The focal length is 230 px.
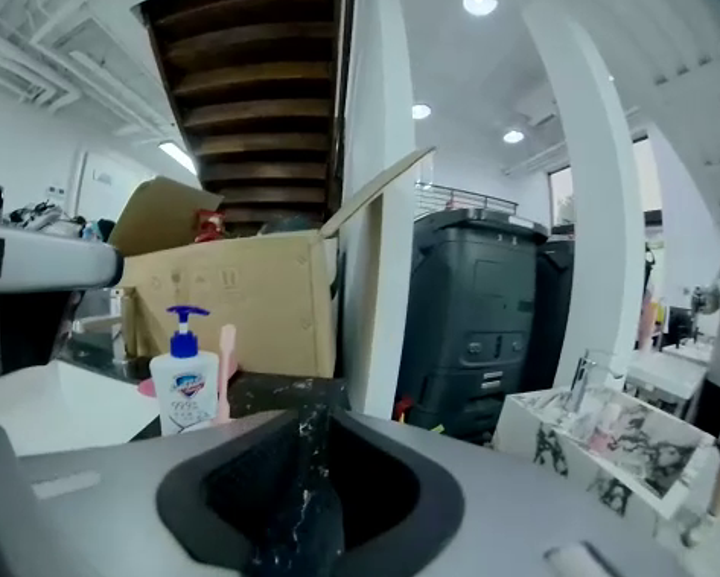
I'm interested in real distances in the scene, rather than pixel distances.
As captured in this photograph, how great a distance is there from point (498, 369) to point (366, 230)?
29.52 inches

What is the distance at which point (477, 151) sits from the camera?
5619mm

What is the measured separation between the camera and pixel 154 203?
16.46 inches

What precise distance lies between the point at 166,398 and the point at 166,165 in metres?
3.973

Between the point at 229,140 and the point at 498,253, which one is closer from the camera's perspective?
the point at 498,253

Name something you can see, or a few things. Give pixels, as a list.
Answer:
- toothbrush (226,353)

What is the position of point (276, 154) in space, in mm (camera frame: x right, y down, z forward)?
(-675, -1162, 1741)

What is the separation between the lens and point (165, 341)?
0.385 metres

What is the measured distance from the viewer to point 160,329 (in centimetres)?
37.9

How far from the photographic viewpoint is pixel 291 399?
0.354m

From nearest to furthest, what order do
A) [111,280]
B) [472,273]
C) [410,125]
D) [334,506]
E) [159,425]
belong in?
[111,280] → [334,506] → [159,425] → [410,125] → [472,273]

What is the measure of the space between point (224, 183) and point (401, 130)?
2011 mm

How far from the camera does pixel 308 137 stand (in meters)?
1.660

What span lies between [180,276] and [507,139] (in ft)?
24.795

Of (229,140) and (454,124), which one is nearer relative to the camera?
(229,140)

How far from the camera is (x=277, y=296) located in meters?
0.395

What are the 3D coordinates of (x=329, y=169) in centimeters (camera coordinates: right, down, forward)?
(-23.6, -102.9, 187.3)

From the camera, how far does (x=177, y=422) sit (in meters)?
0.176
